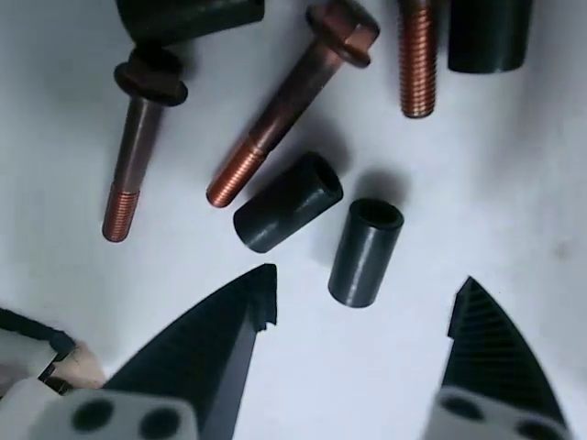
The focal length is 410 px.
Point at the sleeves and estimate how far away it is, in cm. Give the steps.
Position in the image: (289, 203)
Edges: (238, 236), (332, 169)
Apparent size = √((332 - 238)² + (236 - 169)²) = 115 px
Physical size ≈ 3.8 cm
Distance from the camera = focal length × physical size / apparent size = 410 × 3.8 / 115 = 13.5 cm
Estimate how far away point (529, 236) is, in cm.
13.7
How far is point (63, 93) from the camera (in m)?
0.133
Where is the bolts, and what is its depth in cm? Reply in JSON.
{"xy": [286, 107], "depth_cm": 11.6}
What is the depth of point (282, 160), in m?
0.135
